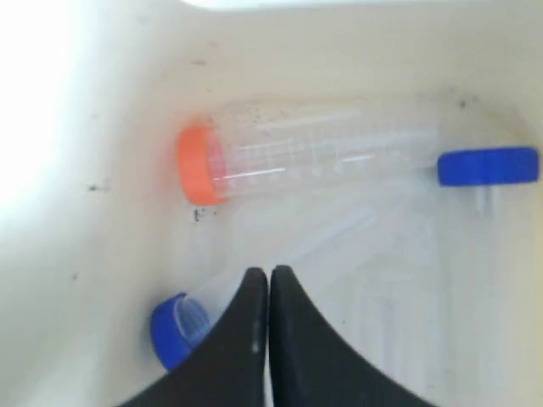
Q: Looking at the gripper, is the translucent tube @ column 317, row 150 off to its left or its right?
Options: right | left
A: right
Q: How much further along its pointing direction must the tool tip go to reach the level of the translucent tube @ column 317, row 150?
Options: 0.073 meters | 0.042 meters
A: 0.073 meters
